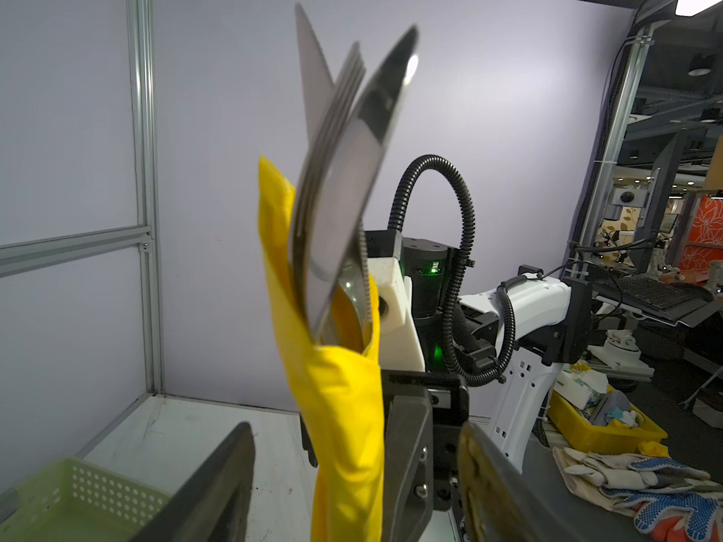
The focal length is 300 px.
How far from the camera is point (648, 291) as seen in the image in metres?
0.712

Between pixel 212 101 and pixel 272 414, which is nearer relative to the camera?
pixel 212 101

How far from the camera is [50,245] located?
0.491 m

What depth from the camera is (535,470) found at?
69.8 cm

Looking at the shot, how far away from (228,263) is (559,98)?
2.719ft

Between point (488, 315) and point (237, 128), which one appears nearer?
point (488, 315)

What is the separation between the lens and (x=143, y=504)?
47.0cm

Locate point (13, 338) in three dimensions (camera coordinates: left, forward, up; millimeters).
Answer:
(541, 471, -97)

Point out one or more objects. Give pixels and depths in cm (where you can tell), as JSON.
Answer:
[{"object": "roll", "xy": [346, 422], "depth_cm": 7.6}, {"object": "pale green perforated basket", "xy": [74, 492], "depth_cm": 49.7}, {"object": "utensils", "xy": [346, 163]}]

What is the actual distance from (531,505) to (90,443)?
2.851 ft

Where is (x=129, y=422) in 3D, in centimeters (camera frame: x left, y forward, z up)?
(51.5, 67.9, -31.5)

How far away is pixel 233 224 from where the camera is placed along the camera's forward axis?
72.5 cm

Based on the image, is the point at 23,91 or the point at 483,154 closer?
the point at 23,91

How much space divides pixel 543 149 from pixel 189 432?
98.3cm

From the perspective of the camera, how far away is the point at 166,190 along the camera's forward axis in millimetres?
709

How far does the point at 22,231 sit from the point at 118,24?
418 mm

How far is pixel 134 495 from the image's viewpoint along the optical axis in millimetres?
471

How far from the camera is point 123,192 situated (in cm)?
65.3
